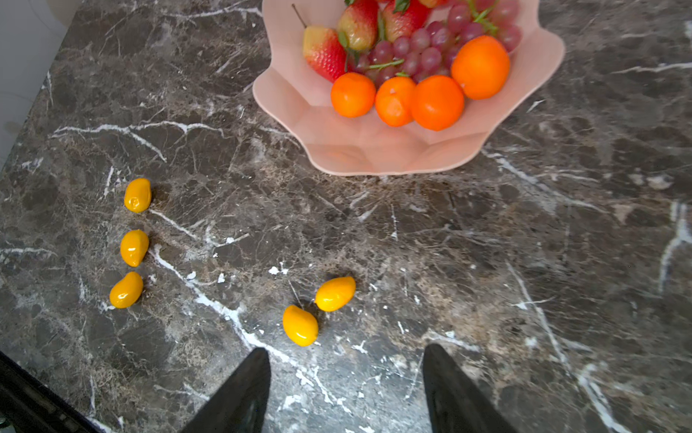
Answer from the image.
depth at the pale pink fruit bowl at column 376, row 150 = 9 in
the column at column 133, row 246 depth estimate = 11 in
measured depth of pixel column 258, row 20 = 13 in
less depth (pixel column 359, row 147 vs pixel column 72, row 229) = pixel column 359, row 147
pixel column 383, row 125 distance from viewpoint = 10 in
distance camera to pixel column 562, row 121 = 9 in
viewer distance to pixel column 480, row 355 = 8 in
